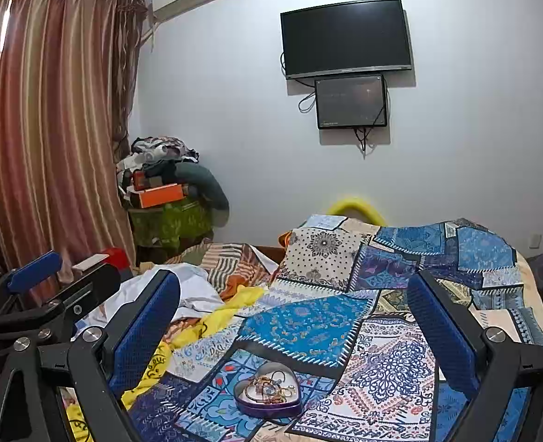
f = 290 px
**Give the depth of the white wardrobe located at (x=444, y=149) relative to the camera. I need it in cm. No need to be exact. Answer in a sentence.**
I'd need a view that shows the white wardrobe, and this one doesn't.

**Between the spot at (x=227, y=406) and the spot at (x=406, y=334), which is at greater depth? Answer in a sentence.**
The spot at (x=406, y=334) is further.

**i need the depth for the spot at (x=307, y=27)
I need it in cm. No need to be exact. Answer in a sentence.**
That's 139cm.

